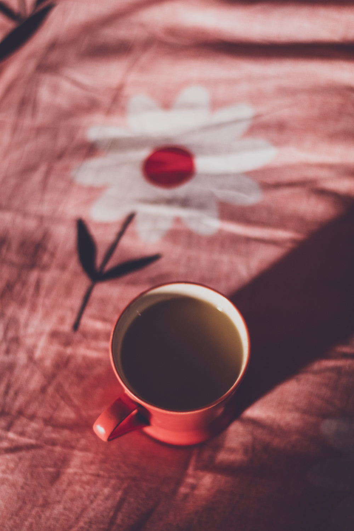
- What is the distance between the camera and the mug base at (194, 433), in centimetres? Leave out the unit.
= 31.3
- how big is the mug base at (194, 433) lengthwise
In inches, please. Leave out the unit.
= 2.1
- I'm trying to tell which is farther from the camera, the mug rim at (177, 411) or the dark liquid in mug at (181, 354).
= dark liquid in mug
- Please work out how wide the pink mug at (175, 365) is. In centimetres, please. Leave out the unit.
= 8.7
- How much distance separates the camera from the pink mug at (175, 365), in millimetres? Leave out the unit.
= 319
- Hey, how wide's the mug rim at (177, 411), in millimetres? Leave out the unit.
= 80
